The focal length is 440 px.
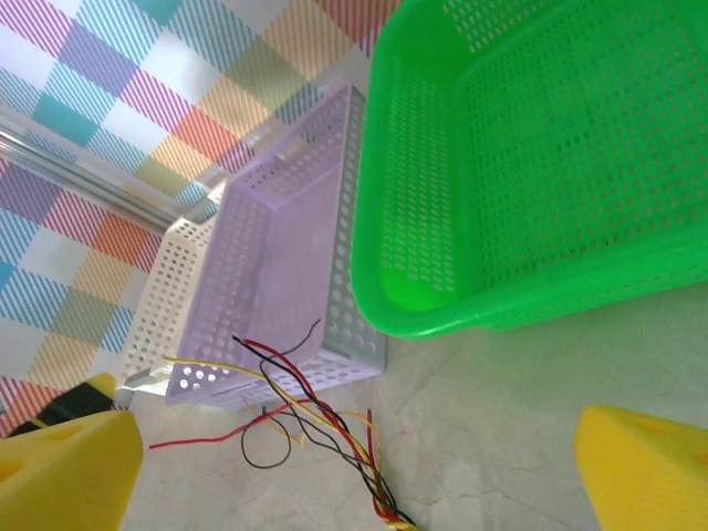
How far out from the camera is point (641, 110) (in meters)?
0.298

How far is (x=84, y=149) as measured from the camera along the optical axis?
78.9 centimetres

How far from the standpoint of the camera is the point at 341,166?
40.7cm

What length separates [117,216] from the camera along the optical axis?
0.892 metres

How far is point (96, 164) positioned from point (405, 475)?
80.4 cm

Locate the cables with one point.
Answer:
(322, 426)

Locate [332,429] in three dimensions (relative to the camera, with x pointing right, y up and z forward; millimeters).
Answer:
(-14, -144, 383)

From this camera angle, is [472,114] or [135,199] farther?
[135,199]

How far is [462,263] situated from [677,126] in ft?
0.540

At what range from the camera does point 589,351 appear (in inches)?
10.19

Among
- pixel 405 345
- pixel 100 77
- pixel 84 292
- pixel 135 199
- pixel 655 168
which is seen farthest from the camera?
pixel 135 199

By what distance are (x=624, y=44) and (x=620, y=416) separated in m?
0.358

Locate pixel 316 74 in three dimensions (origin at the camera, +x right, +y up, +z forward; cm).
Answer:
(-4.3, 25.8, 58.1)

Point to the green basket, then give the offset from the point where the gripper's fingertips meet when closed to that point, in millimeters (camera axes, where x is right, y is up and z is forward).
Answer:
(531, 165), offset (145, 116, 254)

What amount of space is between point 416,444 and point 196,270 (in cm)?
58.0

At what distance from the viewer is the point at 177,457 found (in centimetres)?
56.0

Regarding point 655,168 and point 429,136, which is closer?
point 655,168

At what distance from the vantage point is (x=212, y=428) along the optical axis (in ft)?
1.732

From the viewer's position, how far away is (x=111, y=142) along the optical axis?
0.760 m
